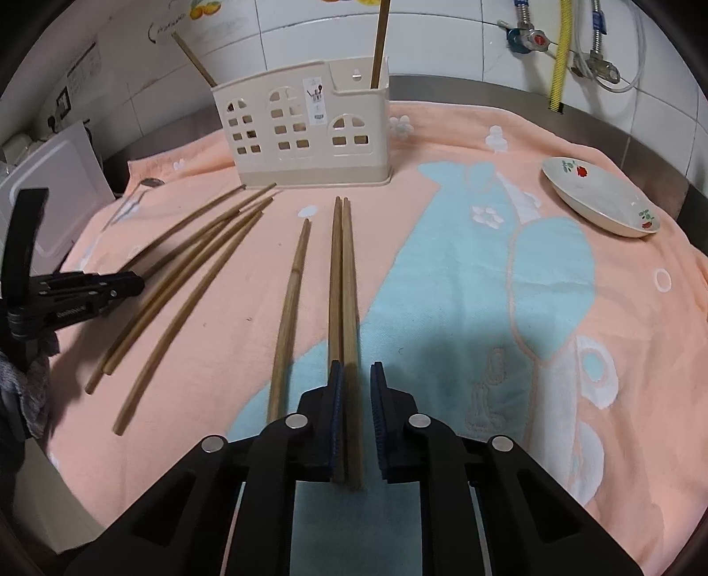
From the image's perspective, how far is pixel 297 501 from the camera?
0.099 m

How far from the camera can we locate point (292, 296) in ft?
0.571

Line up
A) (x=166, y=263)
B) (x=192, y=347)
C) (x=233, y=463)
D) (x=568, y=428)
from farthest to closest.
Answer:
(x=166, y=263) → (x=192, y=347) → (x=568, y=428) → (x=233, y=463)

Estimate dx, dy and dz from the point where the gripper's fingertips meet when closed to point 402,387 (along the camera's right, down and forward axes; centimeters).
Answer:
(2.4, 0.7, 0.3)

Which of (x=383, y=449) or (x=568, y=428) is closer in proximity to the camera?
(x=383, y=449)

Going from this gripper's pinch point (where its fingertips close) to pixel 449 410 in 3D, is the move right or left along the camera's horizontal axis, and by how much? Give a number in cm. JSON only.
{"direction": "right", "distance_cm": 4.6}

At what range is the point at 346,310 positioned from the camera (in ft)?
0.541

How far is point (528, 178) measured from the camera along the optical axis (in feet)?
0.913

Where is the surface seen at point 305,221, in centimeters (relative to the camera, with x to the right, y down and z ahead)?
(-4.2, -7.0, 23.2)

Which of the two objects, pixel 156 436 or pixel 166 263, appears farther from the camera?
pixel 166 263

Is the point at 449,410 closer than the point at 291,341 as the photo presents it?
Yes

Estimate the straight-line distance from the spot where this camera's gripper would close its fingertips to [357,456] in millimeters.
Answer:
39

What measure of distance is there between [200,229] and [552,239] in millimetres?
350

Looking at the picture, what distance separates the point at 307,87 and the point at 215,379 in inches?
10.08

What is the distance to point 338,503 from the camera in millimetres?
98

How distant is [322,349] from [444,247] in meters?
0.122

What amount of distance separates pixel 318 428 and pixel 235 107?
31.2 centimetres

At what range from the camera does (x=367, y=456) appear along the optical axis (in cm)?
11.2

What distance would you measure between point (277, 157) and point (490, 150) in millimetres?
301

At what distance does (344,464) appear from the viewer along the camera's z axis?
10.9 cm

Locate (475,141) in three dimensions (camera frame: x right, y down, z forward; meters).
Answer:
(0.180, -0.234, 0.321)

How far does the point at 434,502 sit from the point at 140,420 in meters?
0.178

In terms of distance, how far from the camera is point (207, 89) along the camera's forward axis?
31.7 centimetres

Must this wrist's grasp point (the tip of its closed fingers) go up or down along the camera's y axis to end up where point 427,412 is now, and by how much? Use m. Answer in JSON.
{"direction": "down", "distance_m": 0.018}

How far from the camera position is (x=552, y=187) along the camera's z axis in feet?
0.851

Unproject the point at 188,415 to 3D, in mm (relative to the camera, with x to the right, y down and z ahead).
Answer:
(-96, 67, 128)

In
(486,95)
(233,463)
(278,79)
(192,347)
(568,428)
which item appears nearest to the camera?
(233,463)
